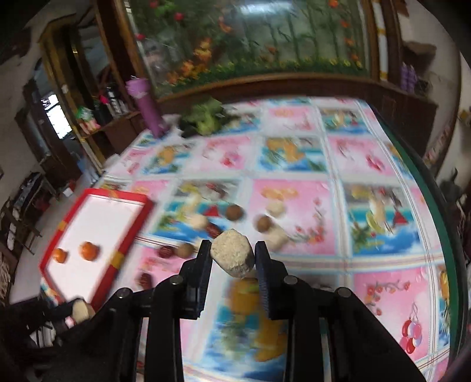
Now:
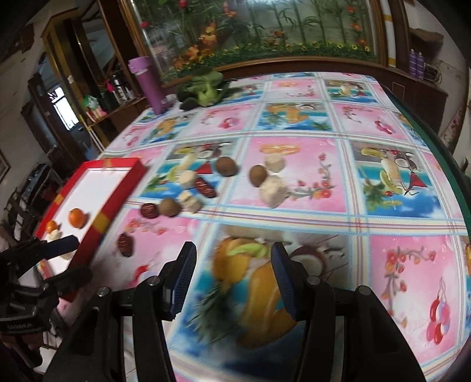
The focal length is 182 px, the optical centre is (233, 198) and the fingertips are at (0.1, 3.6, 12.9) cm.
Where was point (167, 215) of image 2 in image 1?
[184, 257]
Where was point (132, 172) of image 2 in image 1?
[141, 210]
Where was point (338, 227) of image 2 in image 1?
[328, 268]
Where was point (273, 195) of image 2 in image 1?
[276, 243]
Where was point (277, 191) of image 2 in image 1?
[279, 240]
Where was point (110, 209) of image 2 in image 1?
[123, 245]
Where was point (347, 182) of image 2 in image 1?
[338, 226]
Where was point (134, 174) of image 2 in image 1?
[143, 210]
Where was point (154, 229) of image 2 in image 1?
[172, 269]
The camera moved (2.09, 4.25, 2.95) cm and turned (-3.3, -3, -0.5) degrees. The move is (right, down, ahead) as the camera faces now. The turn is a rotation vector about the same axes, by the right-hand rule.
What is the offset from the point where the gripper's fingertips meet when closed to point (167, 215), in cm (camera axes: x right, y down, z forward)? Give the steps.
Same point in image 1: (184, 257)
Lens distortion: too large to triangulate
Depth by eye ≈ 18.8 cm
Right of the camera ≈ -7.2 cm
Down from the camera ≈ 1.8 cm
Offset = (right, down, depth) - fingertips = (-7.2, 1.8, 18.8) - (0.1, 3.6, 12.9) = (-7.3, -1.8, 5.9) cm
If I closed now, would that point be between the fingertips? no
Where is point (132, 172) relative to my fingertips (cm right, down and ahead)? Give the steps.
Same point in image 1: (141, 210)
Lens distortion: too large to triangulate
Depth by eye ≈ 24.9 cm
Right of the camera ≈ -15.7 cm
Down from the camera ≈ -4.0 cm
Offset = (right, down, depth) - fingertips = (-15.7, -4.0, 24.9) - (0.1, 3.6, 12.9) = (-15.8, -7.6, 12.0) cm
If I closed now, would that point be between the fingertips? no
